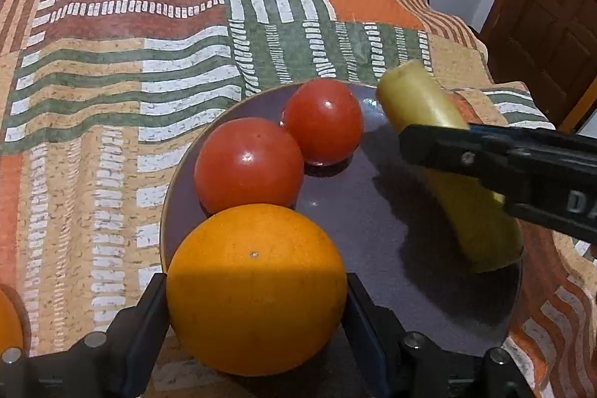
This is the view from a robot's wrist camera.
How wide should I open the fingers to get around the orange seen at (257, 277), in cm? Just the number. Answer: 6.0
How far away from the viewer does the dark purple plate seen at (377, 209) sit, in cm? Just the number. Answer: 15.9
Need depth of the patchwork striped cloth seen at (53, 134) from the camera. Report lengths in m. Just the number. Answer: 0.177
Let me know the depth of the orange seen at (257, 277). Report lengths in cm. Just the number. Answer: 8.8
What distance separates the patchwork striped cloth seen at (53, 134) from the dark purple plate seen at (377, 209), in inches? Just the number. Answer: 8.4
